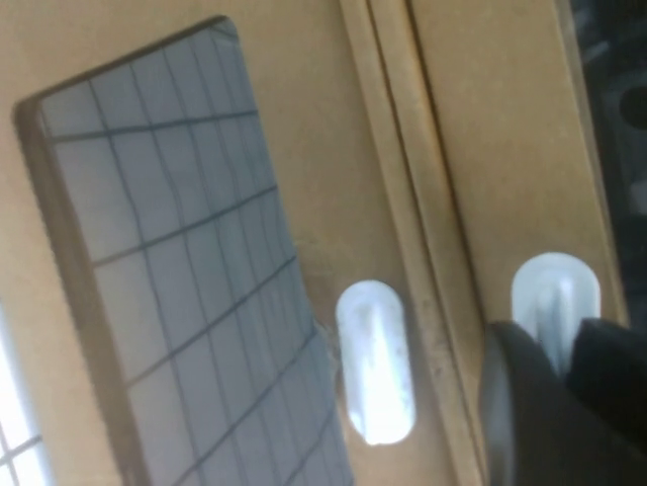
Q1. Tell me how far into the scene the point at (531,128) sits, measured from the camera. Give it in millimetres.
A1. 121 mm

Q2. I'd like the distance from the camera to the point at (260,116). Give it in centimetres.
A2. 14.7 cm

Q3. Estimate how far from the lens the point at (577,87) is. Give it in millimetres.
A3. 118 mm

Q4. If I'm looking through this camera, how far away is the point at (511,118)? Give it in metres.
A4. 0.123 m

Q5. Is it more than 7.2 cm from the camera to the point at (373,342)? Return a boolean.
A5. True

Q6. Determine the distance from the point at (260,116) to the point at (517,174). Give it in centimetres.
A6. 6.1 cm

